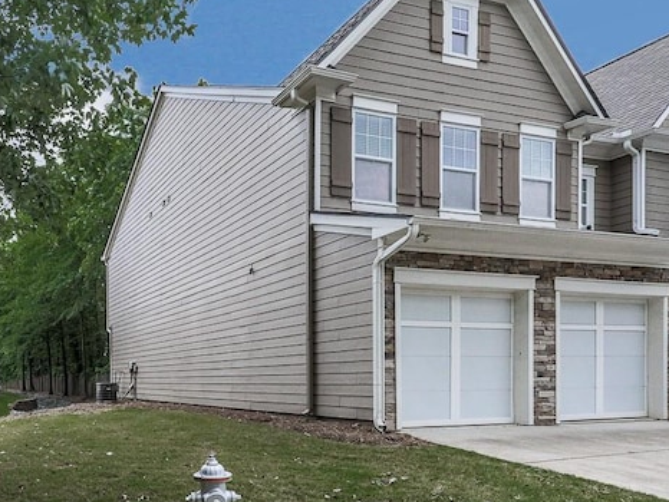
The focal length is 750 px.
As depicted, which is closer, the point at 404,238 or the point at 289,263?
the point at 404,238

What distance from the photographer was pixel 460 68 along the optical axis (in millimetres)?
13396

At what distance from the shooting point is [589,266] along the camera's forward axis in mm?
12144

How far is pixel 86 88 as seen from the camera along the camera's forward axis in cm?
692

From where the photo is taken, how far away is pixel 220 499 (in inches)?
189

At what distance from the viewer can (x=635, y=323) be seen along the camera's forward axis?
42.5ft

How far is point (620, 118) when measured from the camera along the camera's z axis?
16.9m

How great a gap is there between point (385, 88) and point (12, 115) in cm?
772

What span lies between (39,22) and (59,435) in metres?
5.91

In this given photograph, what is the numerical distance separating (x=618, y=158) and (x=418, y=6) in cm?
643

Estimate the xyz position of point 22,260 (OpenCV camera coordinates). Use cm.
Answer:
(-1084, 32, 2606)

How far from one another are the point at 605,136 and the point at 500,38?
3737 mm

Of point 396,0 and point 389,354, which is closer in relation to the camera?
point 389,354

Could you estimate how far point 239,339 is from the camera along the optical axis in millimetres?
14892

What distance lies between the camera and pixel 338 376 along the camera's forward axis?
11312 millimetres

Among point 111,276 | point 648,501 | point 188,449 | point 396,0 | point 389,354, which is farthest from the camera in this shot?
point 111,276

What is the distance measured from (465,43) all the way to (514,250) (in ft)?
14.2

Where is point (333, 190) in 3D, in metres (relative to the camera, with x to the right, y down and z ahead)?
(-0.01, -0.97, 11.93)

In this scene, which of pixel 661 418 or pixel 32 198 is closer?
pixel 32 198

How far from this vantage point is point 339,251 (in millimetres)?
11376

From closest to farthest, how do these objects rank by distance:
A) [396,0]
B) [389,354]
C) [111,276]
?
[389,354] → [396,0] → [111,276]

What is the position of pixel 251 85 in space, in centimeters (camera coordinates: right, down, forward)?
(-163, -327, 1476)

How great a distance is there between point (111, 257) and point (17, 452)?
18.5 metres
